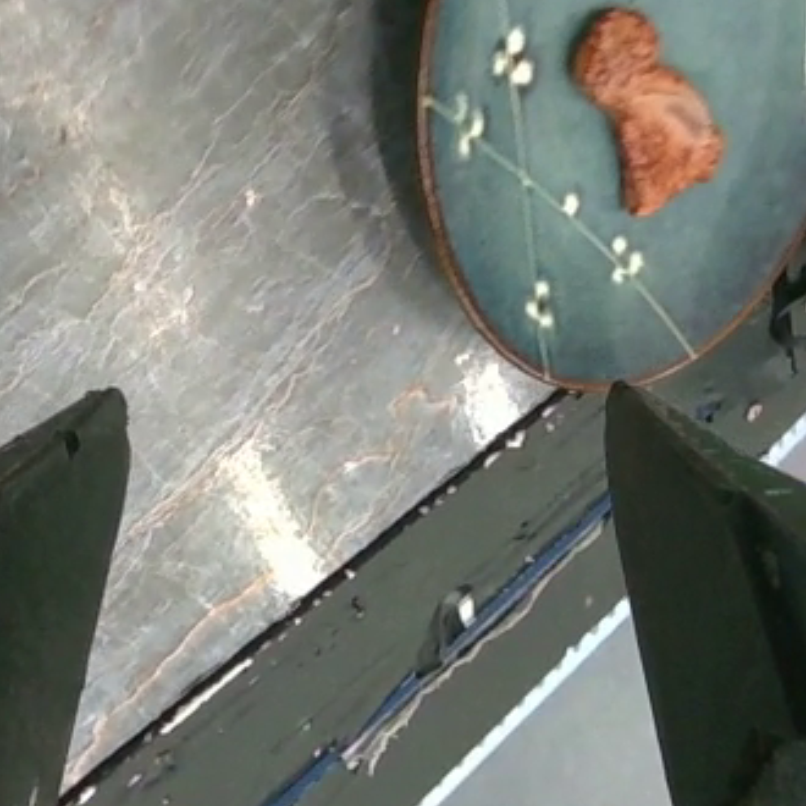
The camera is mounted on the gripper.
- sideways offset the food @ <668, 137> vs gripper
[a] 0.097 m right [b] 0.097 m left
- a
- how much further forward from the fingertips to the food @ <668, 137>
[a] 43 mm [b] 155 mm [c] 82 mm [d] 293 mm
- b
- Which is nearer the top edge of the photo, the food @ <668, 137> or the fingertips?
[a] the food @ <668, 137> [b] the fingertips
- a
